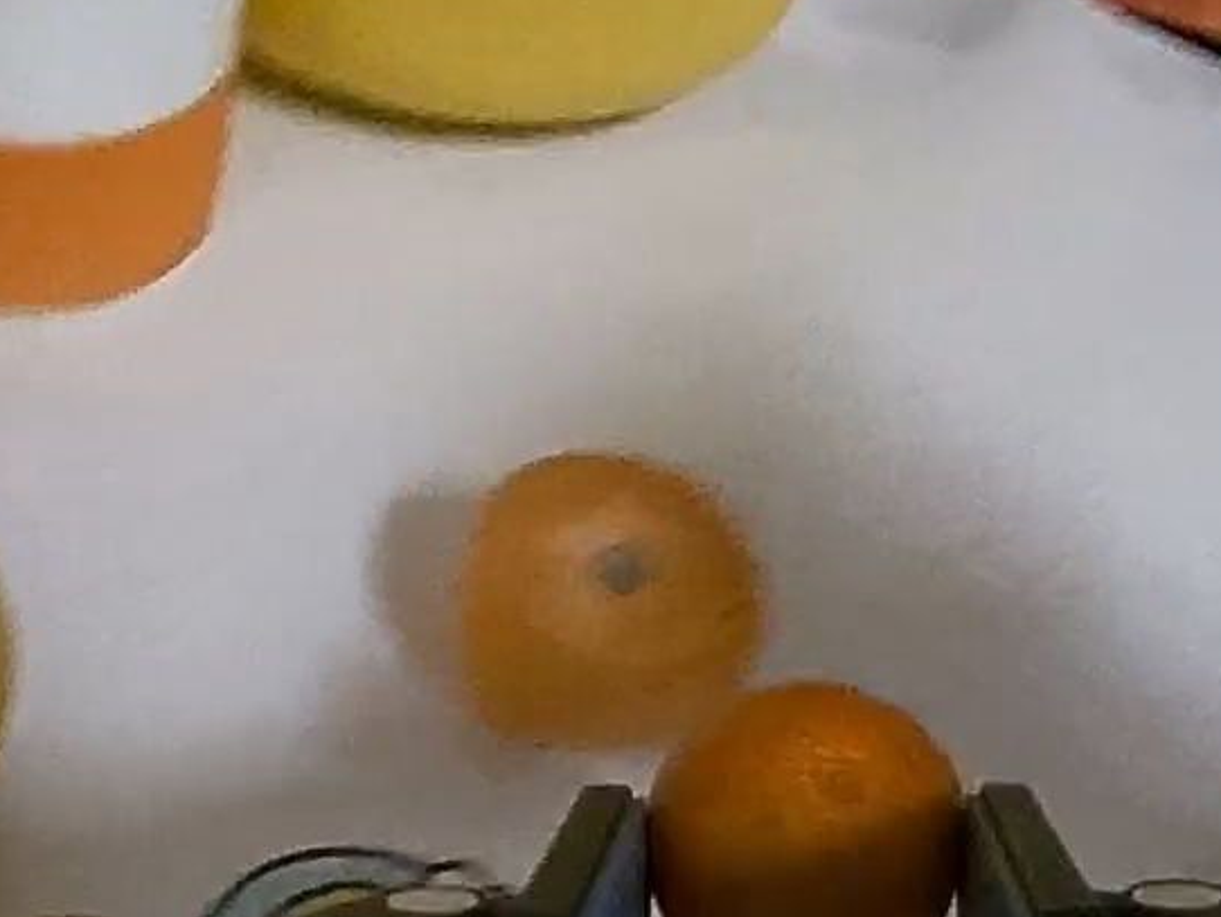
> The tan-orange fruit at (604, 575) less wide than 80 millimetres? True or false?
True
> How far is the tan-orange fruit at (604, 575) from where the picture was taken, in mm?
244 millimetres
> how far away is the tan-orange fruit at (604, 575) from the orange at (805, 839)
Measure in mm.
98 millimetres
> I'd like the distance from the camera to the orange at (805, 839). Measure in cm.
15.2 centimetres
